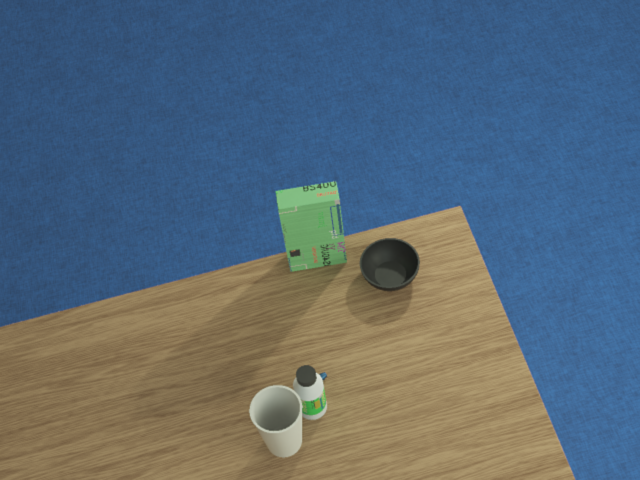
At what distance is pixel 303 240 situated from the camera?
6.079 feet

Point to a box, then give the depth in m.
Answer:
[312, 226], 1.826 m

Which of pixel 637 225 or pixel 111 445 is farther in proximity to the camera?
pixel 637 225

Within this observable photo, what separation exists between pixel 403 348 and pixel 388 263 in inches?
6.35

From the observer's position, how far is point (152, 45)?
3.228 m

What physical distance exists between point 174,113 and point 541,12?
3.424ft

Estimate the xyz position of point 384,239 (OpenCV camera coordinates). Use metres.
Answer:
(0.106, -0.001, 1.895)

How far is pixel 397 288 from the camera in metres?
1.845

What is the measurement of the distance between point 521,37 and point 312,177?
0.720 m

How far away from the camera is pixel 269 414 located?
5.646 feet

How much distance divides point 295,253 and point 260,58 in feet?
4.558

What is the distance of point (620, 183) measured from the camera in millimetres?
2810

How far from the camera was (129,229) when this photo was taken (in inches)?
112.68

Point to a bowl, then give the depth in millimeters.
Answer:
(389, 264), 1907 millimeters

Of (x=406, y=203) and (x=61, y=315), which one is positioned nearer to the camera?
(x=61, y=315)

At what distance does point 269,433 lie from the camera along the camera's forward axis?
1.639 m

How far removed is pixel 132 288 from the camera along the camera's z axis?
108.63 inches

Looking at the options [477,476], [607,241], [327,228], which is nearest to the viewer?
[477,476]

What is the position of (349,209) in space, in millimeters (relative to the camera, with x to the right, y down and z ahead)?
(73, -75, 2837)
